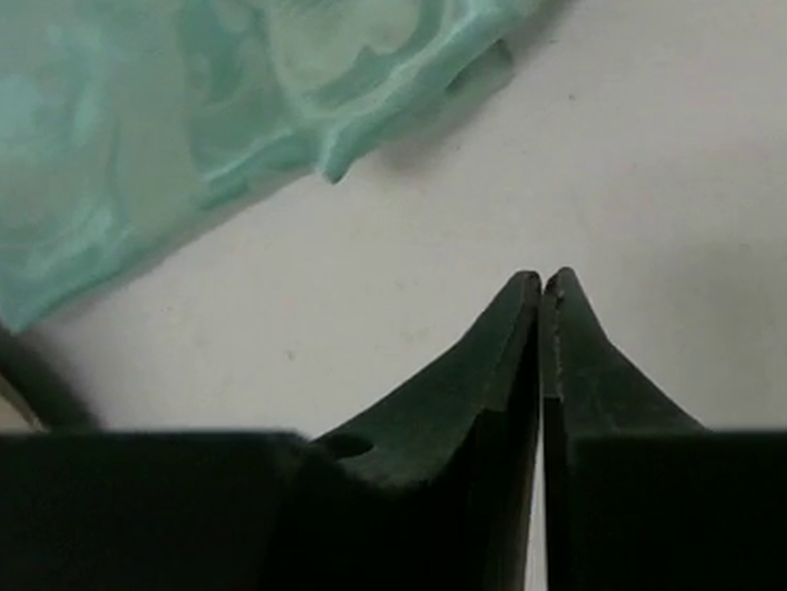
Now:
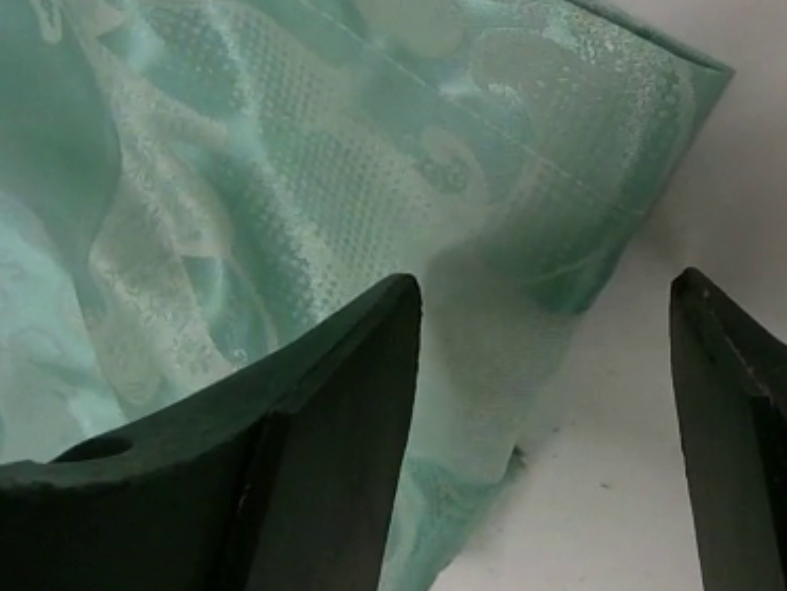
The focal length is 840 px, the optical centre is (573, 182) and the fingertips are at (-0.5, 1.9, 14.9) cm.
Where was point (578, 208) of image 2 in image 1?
out of view
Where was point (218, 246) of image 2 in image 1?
out of view
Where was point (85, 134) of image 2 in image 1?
out of view
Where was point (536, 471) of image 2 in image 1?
[520, 79]
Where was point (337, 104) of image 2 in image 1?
out of view
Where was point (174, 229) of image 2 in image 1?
out of view
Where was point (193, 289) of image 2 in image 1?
out of view
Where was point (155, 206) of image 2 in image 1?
out of view
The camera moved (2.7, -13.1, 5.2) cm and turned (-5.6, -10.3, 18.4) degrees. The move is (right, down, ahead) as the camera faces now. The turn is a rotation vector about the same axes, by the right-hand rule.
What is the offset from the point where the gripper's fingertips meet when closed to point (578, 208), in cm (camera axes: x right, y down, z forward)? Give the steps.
Match in image 1: out of view, so can't triangulate
Depth: about 14.8 cm
Right of the camera = (x - centre x) * depth / focal length = (578 - 573) * 14.8 / 840 = 0.1 cm
Down from the camera = (y - centre y) * depth / focal length = (208 - 182) * 14.8 / 840 = 0.5 cm
From the fingertips = (right, down, depth) - fingertips = (0.1, 0.5, 14.8) - (-0.5, 1.9, 14.9) = (0.6, -1.4, -0.1) cm
Is that point where the fingertips would close? maybe
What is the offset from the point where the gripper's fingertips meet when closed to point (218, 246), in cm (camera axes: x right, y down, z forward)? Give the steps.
Match in image 1: out of view, so can't triangulate
Depth: about 17.5 cm
Right of the camera = (x - centre x) * depth / focal length = (218 - 573) * 17.5 / 840 = -7.4 cm
Down from the camera = (y - centre y) * depth / focal length = (246 - 182) * 17.5 / 840 = 1.3 cm
From the fingertips = (right, down, depth) - fingertips = (-7.4, 1.3, 17.5) - (-0.5, 1.9, 14.9) = (-6.9, -0.6, 2.6) cm
Is that point where the fingertips would close? no
